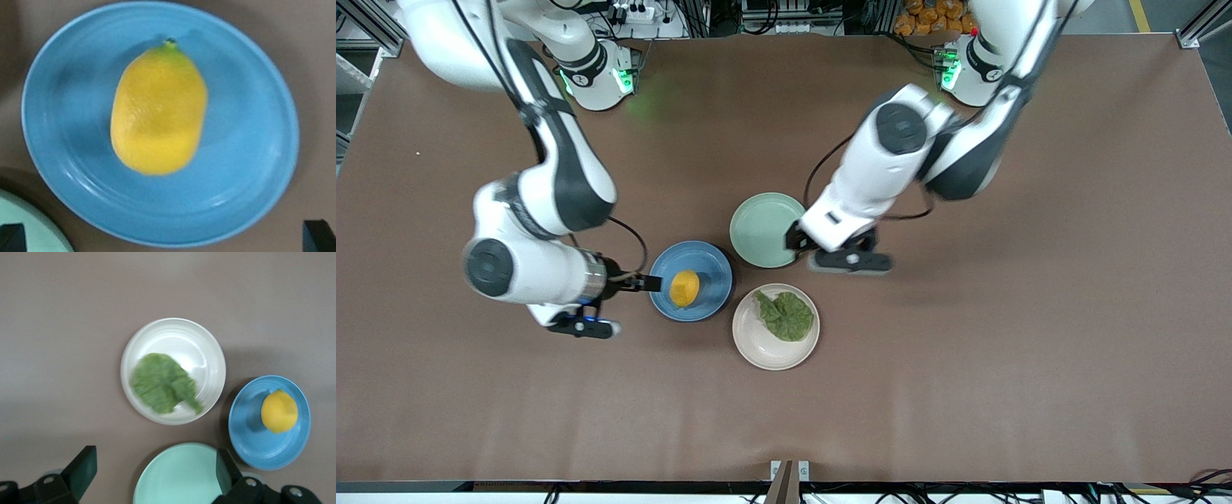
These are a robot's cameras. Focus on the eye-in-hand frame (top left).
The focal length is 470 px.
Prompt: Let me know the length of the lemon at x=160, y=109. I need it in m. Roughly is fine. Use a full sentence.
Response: In real life, the lemon at x=160, y=109 is about 0.09 meters long.

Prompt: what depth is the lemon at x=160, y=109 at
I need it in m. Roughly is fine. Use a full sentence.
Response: Along the camera's viewing axis, the lemon at x=160, y=109 is 0.28 meters out.

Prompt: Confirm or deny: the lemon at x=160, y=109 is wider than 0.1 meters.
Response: No

